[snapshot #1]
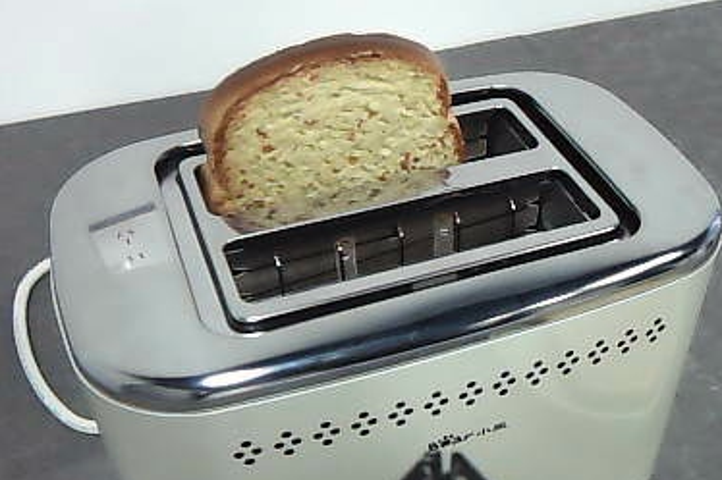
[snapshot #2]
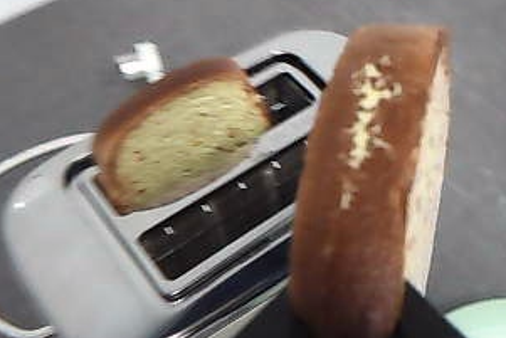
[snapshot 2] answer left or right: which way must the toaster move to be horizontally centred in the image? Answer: Right
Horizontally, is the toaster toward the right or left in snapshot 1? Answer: Right
